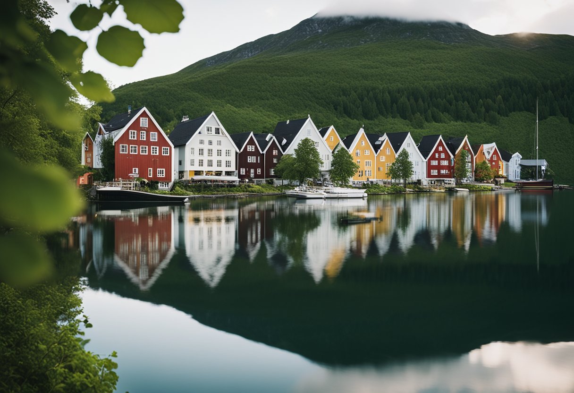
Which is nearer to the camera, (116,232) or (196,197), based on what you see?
(116,232)

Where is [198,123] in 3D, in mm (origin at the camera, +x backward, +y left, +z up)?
(-71312, 13397, 11098)

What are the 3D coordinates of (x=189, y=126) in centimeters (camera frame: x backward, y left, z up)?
(-7344, 1528, 1091)

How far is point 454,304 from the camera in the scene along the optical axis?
13.9m

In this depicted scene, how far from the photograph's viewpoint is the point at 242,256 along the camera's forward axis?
68.9 ft

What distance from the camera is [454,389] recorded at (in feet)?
29.6

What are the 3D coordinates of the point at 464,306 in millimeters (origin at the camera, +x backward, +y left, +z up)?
(-13766, -5221, -3224)

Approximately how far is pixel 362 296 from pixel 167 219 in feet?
76.5

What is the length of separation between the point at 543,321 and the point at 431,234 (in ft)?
52.0

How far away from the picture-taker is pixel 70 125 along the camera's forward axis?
110 cm

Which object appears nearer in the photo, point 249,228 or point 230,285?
point 230,285

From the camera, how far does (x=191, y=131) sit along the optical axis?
234 ft

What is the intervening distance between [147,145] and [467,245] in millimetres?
46874

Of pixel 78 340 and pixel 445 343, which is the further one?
pixel 445 343

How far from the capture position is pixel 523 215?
41281 millimetres

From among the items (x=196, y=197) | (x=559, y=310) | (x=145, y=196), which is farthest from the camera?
(x=196, y=197)

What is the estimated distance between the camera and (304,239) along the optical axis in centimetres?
2616

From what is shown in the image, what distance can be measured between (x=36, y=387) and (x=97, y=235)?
2130 cm

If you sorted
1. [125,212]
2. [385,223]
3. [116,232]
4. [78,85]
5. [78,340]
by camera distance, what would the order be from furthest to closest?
[125,212], [385,223], [116,232], [78,340], [78,85]

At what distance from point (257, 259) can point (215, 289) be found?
5.17m

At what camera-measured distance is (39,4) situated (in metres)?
16.3

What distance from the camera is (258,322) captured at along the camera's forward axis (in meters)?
12.3

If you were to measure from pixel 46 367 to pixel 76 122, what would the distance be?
21.9 ft
